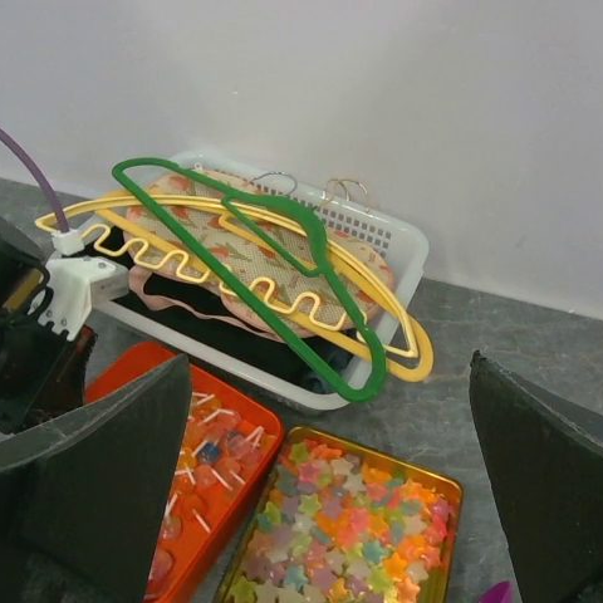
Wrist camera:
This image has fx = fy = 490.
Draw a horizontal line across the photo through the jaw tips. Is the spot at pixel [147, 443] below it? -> Yes.
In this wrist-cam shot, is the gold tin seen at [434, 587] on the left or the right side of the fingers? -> It's right for the gold tin seen at [434, 587].
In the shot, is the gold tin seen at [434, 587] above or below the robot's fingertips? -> In the shot, the gold tin seen at [434, 587] is below the robot's fingertips.
